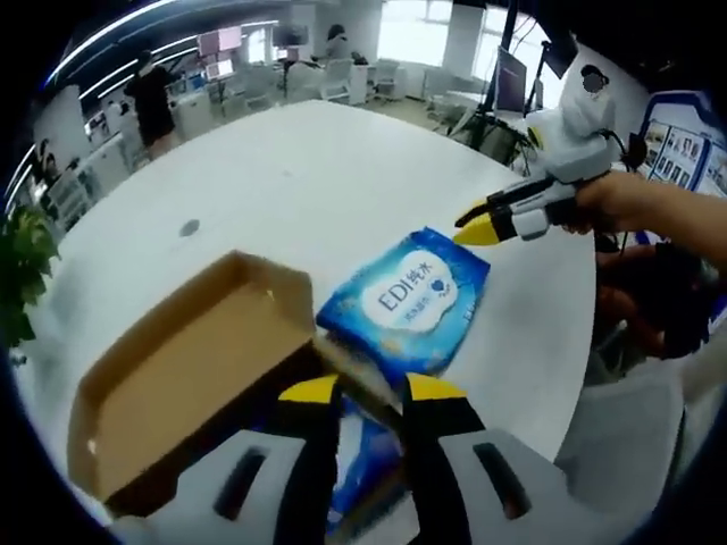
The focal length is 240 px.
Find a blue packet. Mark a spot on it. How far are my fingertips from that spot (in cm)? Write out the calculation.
Where the fingertips would meet: pixel (367, 362), depth ≈ 12.4 cm
Blue packet: pixel (404, 309), depth ≈ 21.8 cm
Forward = object depth - fingertip depth = 21.8 - 12.4 = 9.4 cm
Right of the fingertips ≈ 3.2 cm
Down from the fingertips ≈ -1.4 cm
Distance = sqrt(forward^2 + right^2 + down^2) = sqrt(9.4^2 + 3.2^2 + (-1.4)^2) = 10.0 cm
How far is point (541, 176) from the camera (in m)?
0.19
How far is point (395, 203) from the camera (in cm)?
37.7
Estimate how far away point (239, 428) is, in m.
0.12
